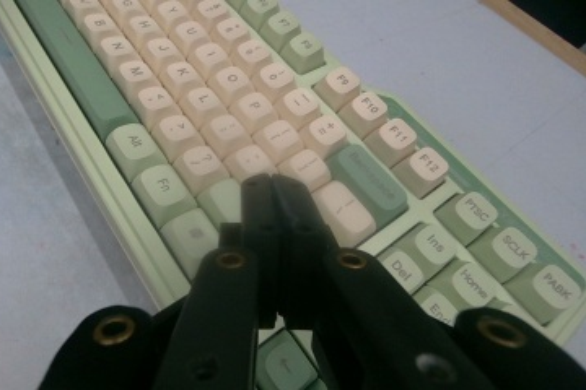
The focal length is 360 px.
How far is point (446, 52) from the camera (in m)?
0.278
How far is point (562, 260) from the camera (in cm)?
14.9
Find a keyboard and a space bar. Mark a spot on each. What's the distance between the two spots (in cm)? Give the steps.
Keyboard: pixel (197, 95), depth ≈ 16.0 cm
Space bar: pixel (106, 109), depth ≈ 14.9 cm
Gap across the image ≈ 3.8 cm
Depth gap = 16.0 − 14.9 = 1.1 cm
Distance = √(gap across the image² + depth gap²) = √(3.8² + 1.1²) = 4.0 cm
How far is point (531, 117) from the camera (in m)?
0.255
